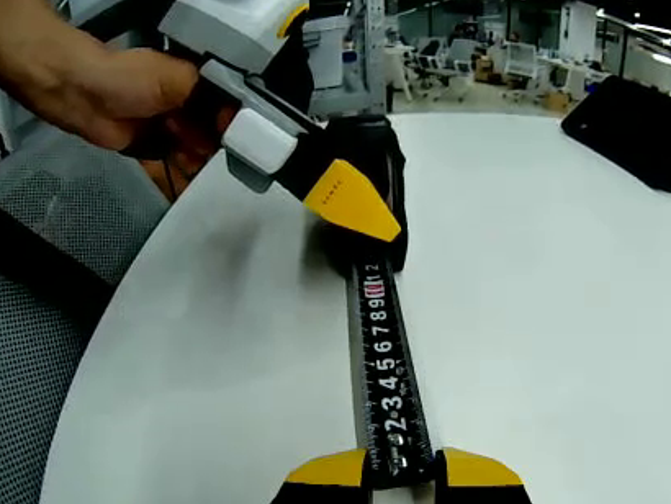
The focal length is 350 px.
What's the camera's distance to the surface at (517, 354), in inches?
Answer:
Its depth is about 5.8 in.
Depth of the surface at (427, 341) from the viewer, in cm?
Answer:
It's roughly 16.4 cm from the lens.
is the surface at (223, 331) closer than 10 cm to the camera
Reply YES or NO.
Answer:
NO.
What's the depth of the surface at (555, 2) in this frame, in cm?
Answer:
Roughly 350.6 cm from the viewpoint.
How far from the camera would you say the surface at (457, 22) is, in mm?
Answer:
About 4327 mm from the camera.
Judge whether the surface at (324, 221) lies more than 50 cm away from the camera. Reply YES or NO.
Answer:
NO.
